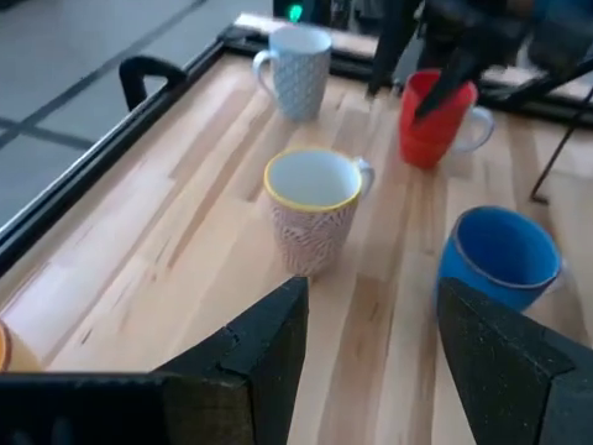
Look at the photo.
in this photo, which way does the blue mug @ 500,257 have to slide to end up at the yellow-rimmed patterned mug @ 319,181: right or left?

left

With the red mug @ 429,135 as the goal, is the required motion of the yellow-rimmed patterned mug @ 319,181 to the left or to the right in the image?

right

In the image, to move the blue mug @ 500,257 to the yellow-rimmed patterned mug @ 319,181, is the direction down or up?

up

If the camera-carrying gripper advances 20 inches, do the fingertips stop short of the point even with the yellow-rimmed patterned mug @ 319,181? Reply YES or NO.

NO

Ignoring horizontal offset, is the red mug @ 429,135 down or up from the blue mug @ 500,257 in the frame?

up

Does pushing the gripper 21 inches ahead make its fingertips undershoot the blue mug @ 500,257? Reply YES or NO.

NO

